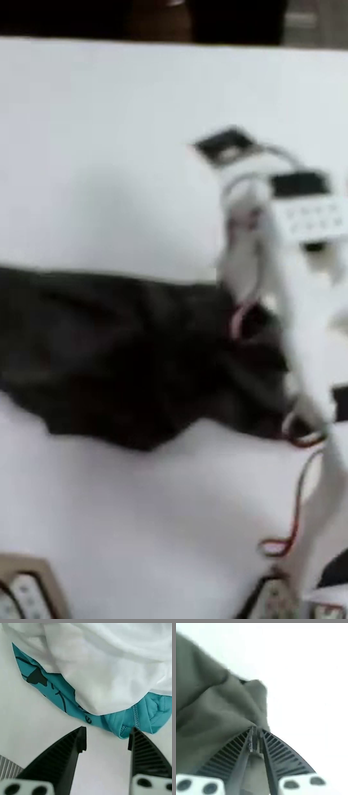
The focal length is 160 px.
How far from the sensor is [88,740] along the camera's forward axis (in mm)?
238

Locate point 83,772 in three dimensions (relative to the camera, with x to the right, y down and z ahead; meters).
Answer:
(-0.005, 0.097, 0.247)

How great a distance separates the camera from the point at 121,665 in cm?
17.9

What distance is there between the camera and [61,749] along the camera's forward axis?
104 millimetres

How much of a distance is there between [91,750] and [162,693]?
4.91 inches

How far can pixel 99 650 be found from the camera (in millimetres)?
180

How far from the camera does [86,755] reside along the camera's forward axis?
242mm

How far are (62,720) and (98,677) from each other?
10.0 centimetres

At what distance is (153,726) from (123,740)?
1.74 inches

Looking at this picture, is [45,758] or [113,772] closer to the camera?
[45,758]

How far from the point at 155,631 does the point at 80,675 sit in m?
0.09

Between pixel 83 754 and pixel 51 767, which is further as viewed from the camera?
pixel 83 754

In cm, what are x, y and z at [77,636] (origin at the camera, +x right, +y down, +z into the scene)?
(-0.8, -7.6, 17.1)

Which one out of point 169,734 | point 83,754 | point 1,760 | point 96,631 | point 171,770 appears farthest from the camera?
point 1,760

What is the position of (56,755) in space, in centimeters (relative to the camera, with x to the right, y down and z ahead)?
(-1.8, 2.8, 9.9)

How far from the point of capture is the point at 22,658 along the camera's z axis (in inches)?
9.00

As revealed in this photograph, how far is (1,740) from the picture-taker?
293mm

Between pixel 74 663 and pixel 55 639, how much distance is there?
0.100 ft

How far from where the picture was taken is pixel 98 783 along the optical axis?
0.24 m

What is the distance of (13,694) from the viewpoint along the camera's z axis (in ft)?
0.90

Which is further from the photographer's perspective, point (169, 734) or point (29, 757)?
point (29, 757)

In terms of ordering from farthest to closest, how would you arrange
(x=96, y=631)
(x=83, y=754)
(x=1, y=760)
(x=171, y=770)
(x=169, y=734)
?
(x=1, y=760) → (x=83, y=754) → (x=169, y=734) → (x=96, y=631) → (x=171, y=770)

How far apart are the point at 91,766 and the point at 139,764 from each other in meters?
0.16
